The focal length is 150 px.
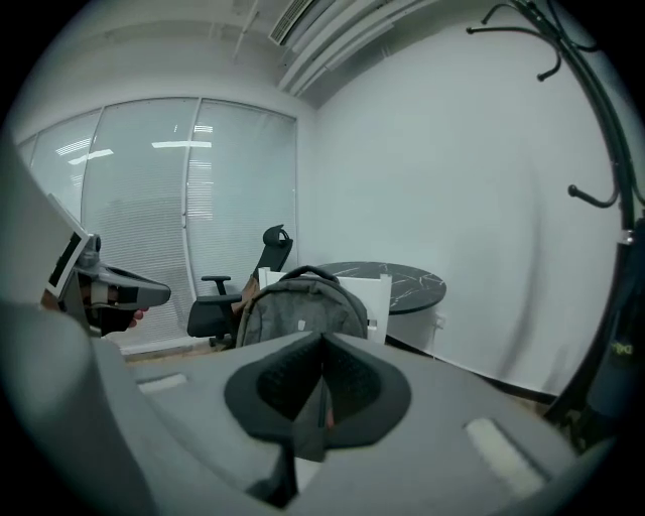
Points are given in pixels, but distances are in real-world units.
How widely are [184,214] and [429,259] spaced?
1930mm

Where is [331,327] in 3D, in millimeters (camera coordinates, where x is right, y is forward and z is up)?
(15, 300, -146)

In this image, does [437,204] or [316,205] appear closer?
[437,204]

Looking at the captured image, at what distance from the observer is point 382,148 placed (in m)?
1.05

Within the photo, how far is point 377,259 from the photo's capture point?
48.55 inches

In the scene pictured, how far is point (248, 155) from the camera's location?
1268mm

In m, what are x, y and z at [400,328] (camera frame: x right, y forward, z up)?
(0.622, 1.094, -0.580)

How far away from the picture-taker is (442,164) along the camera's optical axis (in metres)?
0.73

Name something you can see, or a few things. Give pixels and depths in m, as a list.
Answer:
- backpack [302, 303]: 0.334 m

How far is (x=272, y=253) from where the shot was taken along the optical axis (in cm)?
117.3

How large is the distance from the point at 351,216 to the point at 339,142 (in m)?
0.84

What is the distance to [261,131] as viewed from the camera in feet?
4.24

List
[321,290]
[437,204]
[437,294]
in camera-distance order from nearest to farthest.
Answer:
[321,290], [437,294], [437,204]

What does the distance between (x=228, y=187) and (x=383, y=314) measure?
1.56 meters

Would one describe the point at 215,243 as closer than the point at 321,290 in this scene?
No

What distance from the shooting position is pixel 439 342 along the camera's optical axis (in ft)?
2.76

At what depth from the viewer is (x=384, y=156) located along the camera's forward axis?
105.1 centimetres

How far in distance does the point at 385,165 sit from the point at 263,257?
1.27 m
